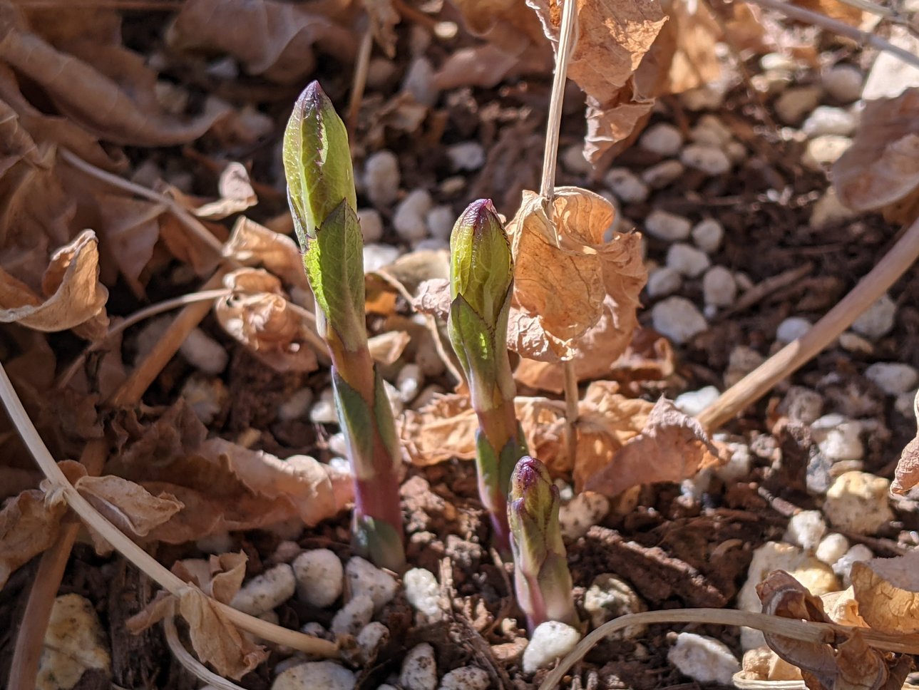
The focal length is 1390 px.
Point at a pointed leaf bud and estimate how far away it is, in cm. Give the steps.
Pixel: (315, 162)
Opposite edges: (315, 82), (315, 236)
Size in the image = 236 - 82 = 154 px
Real size ~ 2.4 cm
Depth = focal length * real size / size in the image = 1390 * 2.4 / 154 = 21.7 cm
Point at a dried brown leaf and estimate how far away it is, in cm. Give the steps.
Pixel: (656, 453)
Opposite edges: (584, 486), (704, 431)
Size in the image = sqrt((704 - 584)**2 + (486 - 431)**2) = 132 px
Real size ~ 2.4 cm
Depth = focal length * real size / size in the image = 1390 * 2.4 / 132 = 25.3 cm
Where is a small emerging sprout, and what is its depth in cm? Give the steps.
Pixel: (343, 317)
Opposite edges: (306, 89), (391, 567)
Size in the image = sqrt((391 - 306)**2 + (567 - 89)**2) = 485 px
Real size ~ 7.9 cm
Depth = focal length * real size / size in the image = 1390 * 7.9 / 485 = 22.6 cm
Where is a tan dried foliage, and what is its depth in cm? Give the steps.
Pixel: (572, 276)
Opposite edges: (568, 187), (573, 355)
Size in the image = sqrt((573 - 568)**2 + (355 - 187)**2) = 168 px
Real size ~ 2.8 cm
Depth = focal length * real size / size in the image = 1390 * 2.8 / 168 = 23.2 cm
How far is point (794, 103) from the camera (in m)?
0.343
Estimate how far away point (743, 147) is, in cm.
33.6
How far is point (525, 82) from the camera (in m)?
0.348
